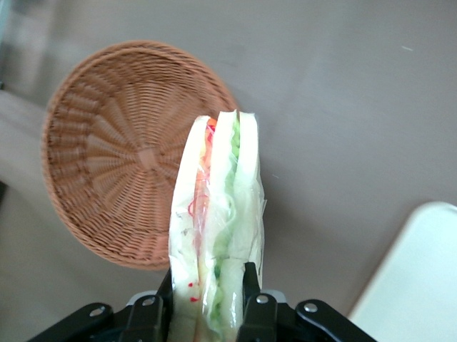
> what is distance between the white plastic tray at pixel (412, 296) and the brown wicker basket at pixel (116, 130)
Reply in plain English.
Around 0.46 m.
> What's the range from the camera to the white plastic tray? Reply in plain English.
0.35 m.
